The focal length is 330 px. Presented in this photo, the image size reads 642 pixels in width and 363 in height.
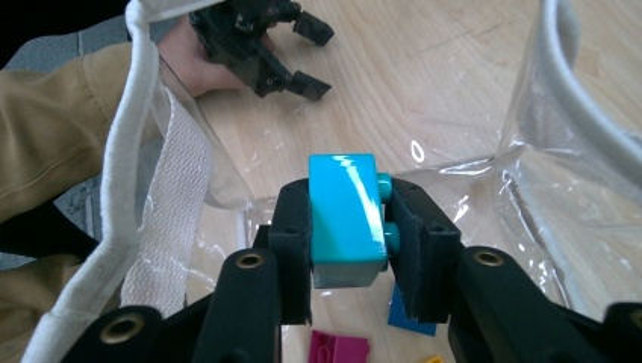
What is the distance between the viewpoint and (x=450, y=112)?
1.006ft

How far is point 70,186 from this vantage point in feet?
1.097

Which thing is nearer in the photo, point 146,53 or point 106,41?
point 146,53

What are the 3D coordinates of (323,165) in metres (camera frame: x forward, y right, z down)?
(0.104, 0.001, -0.005)

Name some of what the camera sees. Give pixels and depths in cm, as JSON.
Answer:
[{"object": "teal block", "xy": [344, 220], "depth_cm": 9.1}]

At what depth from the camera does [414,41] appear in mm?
345

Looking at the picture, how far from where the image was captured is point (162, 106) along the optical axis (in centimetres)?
13.7

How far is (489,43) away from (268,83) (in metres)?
0.227

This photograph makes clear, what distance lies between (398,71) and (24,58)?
1690 mm

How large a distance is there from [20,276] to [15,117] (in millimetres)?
169

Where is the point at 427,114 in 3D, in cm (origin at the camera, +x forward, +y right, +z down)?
(31.0, 10.1, -6.3)

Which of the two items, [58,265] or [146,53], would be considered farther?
[58,265]

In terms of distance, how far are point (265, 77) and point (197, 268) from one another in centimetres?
17.6

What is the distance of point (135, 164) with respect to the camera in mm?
95

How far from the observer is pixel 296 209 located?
0.086 m

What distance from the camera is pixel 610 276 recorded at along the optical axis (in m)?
0.238

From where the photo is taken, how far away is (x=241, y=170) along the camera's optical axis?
315 millimetres

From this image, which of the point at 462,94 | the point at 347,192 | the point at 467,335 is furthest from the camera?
the point at 462,94
